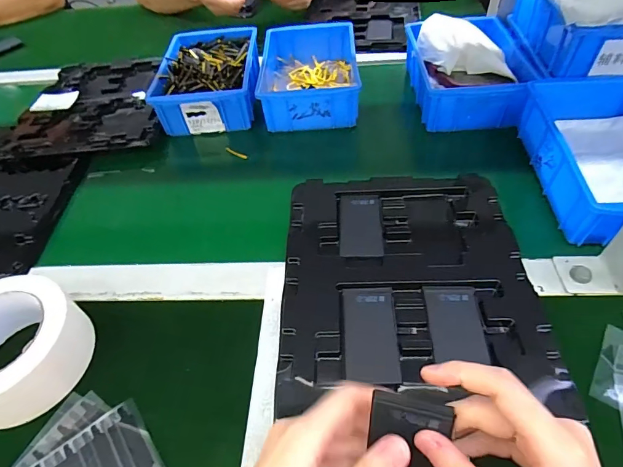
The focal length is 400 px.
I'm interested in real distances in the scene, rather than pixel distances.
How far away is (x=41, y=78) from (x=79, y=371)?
585mm

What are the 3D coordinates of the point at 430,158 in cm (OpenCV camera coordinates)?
(16.7, -10.4, 55.2)

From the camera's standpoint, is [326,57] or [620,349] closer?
[620,349]

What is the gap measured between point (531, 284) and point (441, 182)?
152mm

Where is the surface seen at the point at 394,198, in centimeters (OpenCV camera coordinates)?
(9.3, -3.9, 44.3)

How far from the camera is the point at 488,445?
23.5 centimetres

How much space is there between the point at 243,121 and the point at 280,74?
14.5 cm

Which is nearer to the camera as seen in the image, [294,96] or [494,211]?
[494,211]

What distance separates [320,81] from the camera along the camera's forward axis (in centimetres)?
59.7

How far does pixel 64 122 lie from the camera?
59.9 cm

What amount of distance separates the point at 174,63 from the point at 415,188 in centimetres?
41.2

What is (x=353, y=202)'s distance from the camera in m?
0.44

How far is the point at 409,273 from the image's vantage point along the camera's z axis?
37.1 centimetres

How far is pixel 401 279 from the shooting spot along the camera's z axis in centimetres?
36.8

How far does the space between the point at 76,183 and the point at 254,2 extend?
588mm

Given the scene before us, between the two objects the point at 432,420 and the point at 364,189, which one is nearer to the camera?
the point at 432,420

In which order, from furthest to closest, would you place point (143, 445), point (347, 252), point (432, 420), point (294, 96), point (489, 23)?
point (489, 23), point (294, 96), point (347, 252), point (143, 445), point (432, 420)

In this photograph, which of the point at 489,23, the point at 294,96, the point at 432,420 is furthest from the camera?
the point at 489,23

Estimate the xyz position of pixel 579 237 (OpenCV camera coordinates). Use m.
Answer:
(0.254, 0.004, 0.375)

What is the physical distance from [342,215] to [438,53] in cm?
30.7

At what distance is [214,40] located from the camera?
0.65 meters

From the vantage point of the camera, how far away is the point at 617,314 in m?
0.33

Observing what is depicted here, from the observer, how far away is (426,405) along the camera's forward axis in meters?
0.22
